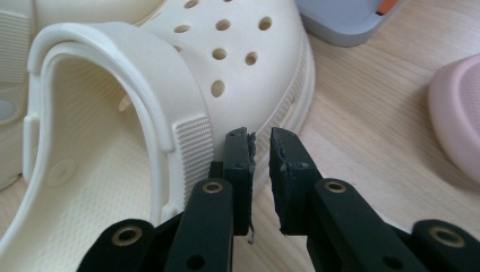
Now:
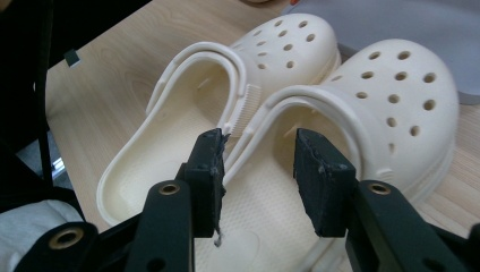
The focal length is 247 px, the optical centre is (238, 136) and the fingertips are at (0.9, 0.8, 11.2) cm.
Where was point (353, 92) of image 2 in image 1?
[172, 26]
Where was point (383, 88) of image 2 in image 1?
[209, 15]
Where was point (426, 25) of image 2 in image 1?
out of view
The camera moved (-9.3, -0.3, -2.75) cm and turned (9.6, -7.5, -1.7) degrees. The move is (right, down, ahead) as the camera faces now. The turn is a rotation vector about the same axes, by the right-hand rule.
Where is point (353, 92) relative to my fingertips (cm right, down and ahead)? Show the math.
Same point in image 1: (172, 26)
Lens distortion: small
Without the rotation = (172, 26) rotated by (-9.6, 7.5, 1.7) degrees = (211, 73)
Parallax in x = 211 − 353 = -142 px
Pixels from centre = 211 − 238 = -27 px
Depth = (focal length × move right − pixels from centre × move ahead) ÷ parallax = (247 × (-9.3) − (-27) × (-2.75)) ÷ (-142) = (-2297.1 − 74.25) ÷ (-142) = -2371.35 ÷ (-142) = 16.7 cm
Right of the camera = (x − centre x) × depth ÷ focal length = (353 − 238) × 16.7 ÷ 247 = 7.8 cm
Down from the camera = (y − centre y) × depth ÷ focal length = (92 − 136) × 16.7 ÷ 247 = -3.0 cm
From the fingertips = (right, down, depth) − fingertips = (7.8, -3.0, 16.7) − (0.9, 0.8, 11.2) = (6.9, -3.8, 5.5) cm
If I closed now, would that point be between the fingertips? no
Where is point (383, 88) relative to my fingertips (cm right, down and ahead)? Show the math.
Same point in image 1: (209, 15)
Lens distortion: small
Without the rotation = (209, 15) rotated by (-9.6, 7.5, 1.7) degrees = (245, 63)
Parallax in x = 245 − 383 = -138 px
Pixels from centre = 245 − 238 = 7 px
Depth = (focal length × move right − pixels from centre × move ahead) ÷ parallax = (247 × (-9.3) − 7 × (-2.75)) ÷ (-138) = (-2297.1 − (-19.25)) ÷ (-138) = -2277.85 ÷ (-138) = 16.5 cm
Right of the camera = (x − centre x) × depth ÷ focal length = (383 − 238) × 16.5 ÷ 247 = 9.7 cm
Down from the camera = (y − centre y) × depth ÷ focal length = (88 − 136) × 16.5 ÷ 247 = -3.2 cm
From the fingertips = (right, down, depth) − fingertips = (9.7, -3.2, 16.5) − (0.9, 0.8, 11.2) = (8.8, -4.0, 5.3) cm
If I closed now, would that point be between the fingertips? no
